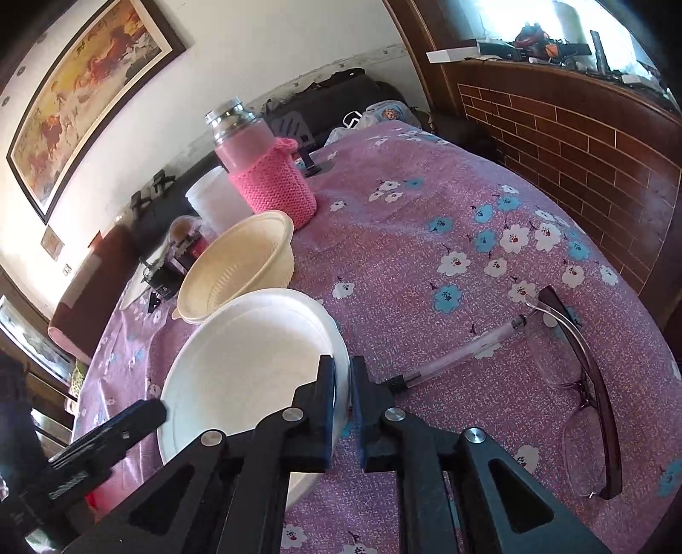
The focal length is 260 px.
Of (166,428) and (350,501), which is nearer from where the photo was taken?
(350,501)

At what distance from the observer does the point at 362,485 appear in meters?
0.12

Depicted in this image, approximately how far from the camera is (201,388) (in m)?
0.17

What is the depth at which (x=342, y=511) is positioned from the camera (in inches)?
4.51

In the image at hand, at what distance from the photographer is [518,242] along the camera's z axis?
16.4 cm

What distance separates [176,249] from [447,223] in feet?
1.33

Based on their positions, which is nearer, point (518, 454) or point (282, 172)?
point (518, 454)

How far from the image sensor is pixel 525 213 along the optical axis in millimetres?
165

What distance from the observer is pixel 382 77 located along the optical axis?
1.16 m

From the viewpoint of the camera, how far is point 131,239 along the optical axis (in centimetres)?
136.6

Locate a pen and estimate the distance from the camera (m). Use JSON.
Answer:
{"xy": [464, 349], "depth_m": 0.149}

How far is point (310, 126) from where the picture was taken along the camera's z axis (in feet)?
3.81

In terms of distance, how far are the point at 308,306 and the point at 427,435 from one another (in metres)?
0.10

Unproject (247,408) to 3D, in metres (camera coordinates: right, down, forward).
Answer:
(-0.063, 0.082, 0.167)

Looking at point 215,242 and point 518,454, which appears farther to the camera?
point 215,242

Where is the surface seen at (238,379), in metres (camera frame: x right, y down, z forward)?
(-0.073, 0.064, 0.178)

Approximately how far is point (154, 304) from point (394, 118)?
3.393 feet

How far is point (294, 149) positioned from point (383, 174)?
12.4 cm
